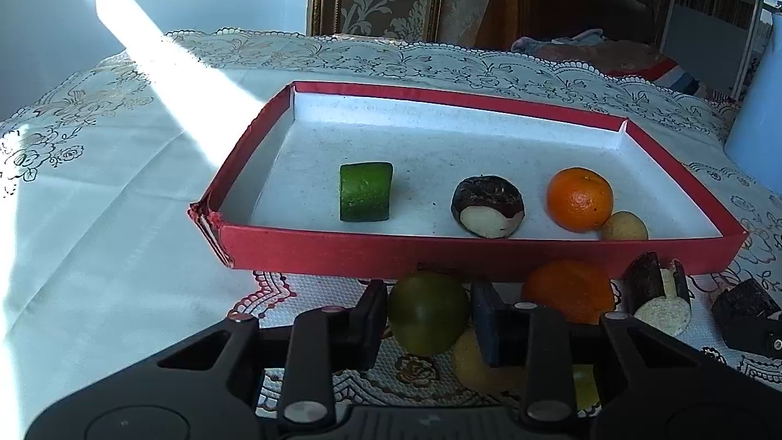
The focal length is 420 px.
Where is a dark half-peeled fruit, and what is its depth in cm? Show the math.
Position in the image: (486, 205)
Endpoints: (451, 206), (523, 206)
Size in the image = 523 - 451 = 72 px
Real size ≈ 4.1 cm
Distance = focal length × real size / size in the image = 420 × 4.1 / 72 = 23.9 cm
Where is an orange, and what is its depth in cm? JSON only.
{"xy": [578, 195], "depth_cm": 23.4}
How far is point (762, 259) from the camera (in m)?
0.25
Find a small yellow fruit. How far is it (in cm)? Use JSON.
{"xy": [622, 225], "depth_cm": 22.1}
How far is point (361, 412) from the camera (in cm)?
6.0
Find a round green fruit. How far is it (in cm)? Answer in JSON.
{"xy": [428, 307], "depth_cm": 14.0}
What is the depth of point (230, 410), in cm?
5.7
